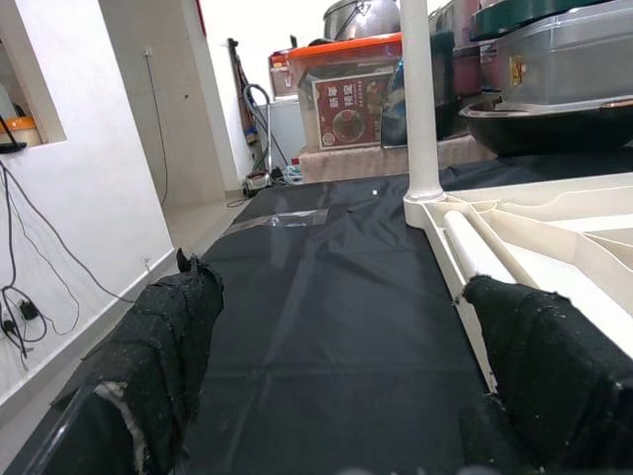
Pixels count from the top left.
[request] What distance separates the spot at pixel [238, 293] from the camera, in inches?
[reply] I'd say 16.1 in.
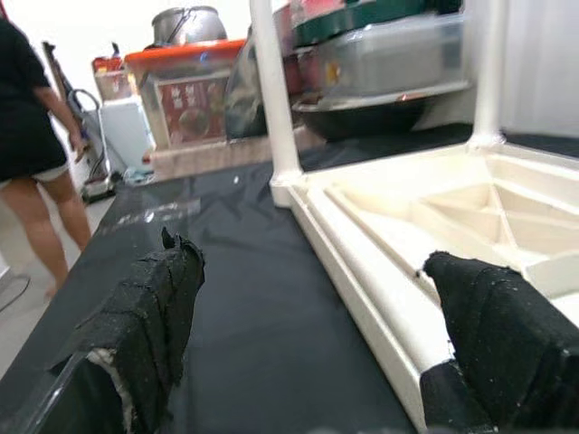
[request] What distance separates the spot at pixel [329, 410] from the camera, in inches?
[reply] I'd say 8.6 in.
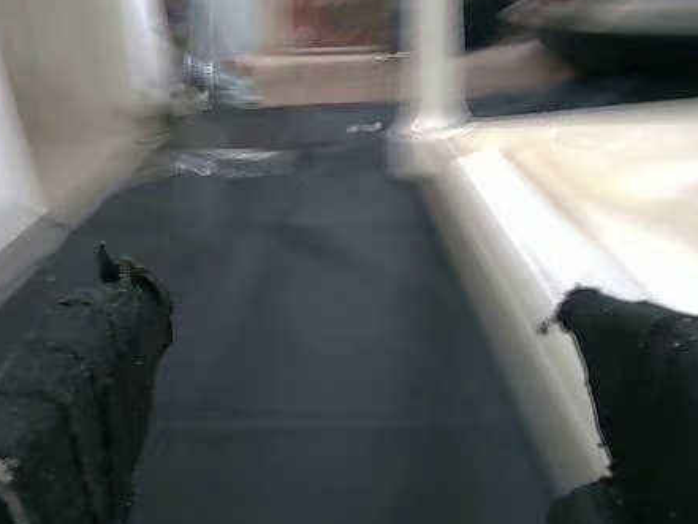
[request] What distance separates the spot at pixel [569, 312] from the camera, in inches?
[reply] I'd say 4.0 in.
